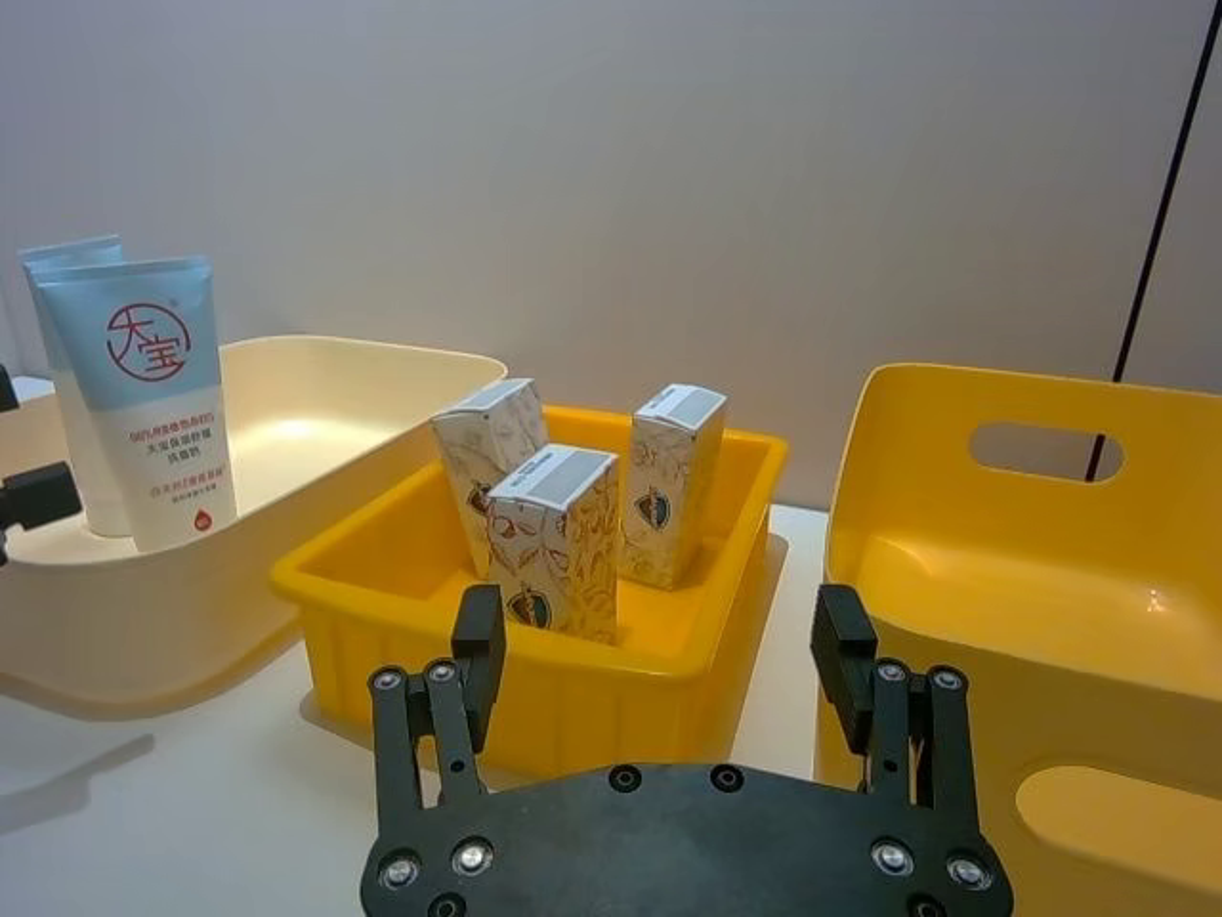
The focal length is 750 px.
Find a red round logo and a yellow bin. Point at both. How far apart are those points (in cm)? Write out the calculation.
Red round logo: at (149, 339), depth ~ 36.3 cm
Yellow bin: at (1072, 593), depth ~ 43.0 cm
Difference in the image plane ~ 51.0 cm
Depth difference = 43.0 - 36.3 = 6.7 cm
Distance = sqrt(difference in the image plane**2 + depth difference**2) = sqrt(51.0**2 + 6.7**2) = 51.4 cm
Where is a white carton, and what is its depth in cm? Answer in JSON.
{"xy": [554, 514], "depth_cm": 28.5}
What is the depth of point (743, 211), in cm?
47.7
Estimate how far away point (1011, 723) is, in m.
0.188
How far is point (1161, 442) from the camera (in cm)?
40.6
